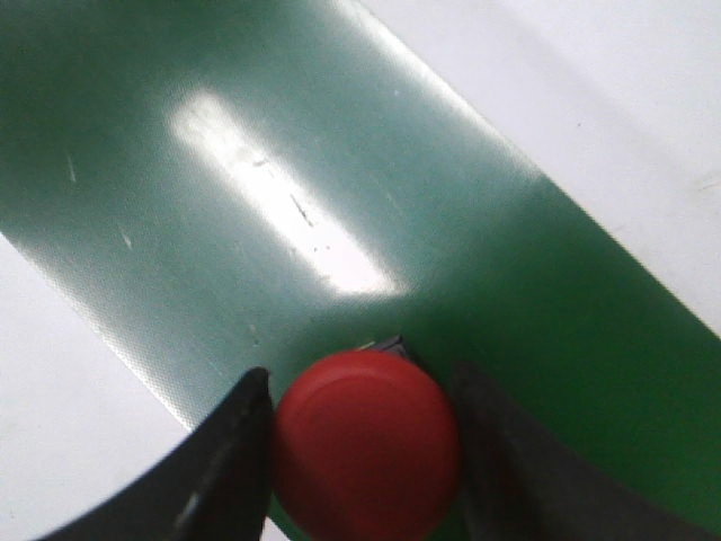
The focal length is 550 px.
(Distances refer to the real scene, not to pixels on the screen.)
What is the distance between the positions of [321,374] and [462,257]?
0.103 m

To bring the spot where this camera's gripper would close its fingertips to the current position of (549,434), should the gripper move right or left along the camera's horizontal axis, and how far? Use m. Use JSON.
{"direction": "right", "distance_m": 0.026}

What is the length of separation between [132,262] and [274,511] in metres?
0.098

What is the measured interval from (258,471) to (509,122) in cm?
22.3

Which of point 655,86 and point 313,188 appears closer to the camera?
point 313,188

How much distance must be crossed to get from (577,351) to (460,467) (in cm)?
10.5

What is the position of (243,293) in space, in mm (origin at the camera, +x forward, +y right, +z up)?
(195, -40, -13)

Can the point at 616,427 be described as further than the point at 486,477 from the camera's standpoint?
Yes

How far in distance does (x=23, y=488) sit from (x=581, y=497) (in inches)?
10.95

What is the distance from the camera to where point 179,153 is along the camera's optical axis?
0.200 m

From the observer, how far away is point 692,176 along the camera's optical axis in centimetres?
26.6

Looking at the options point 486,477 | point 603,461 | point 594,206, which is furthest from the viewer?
point 594,206

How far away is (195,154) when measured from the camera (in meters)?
0.200

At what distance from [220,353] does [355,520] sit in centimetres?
11.0

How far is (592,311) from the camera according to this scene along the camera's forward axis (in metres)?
0.189

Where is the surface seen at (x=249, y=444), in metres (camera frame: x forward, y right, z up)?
(0.090, -0.017, -0.030)

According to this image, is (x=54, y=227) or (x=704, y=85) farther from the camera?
(x=704, y=85)

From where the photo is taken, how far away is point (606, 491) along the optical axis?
0.227 ft

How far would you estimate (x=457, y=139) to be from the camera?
0.644ft

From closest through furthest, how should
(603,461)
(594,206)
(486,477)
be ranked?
(486,477) < (603,461) < (594,206)

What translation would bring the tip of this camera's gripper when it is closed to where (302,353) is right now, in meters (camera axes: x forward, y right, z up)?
(0.076, -0.022, -0.001)

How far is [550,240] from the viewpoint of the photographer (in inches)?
7.55

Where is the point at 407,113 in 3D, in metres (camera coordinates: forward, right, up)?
(0.198, 0.018, 0.051)

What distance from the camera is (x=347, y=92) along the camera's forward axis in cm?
20.0

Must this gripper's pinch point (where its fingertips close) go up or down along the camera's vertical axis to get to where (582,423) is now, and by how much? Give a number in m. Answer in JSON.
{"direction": "down", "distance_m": 0.023}

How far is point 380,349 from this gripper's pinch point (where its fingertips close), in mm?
73

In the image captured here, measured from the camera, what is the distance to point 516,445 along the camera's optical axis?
8.1cm
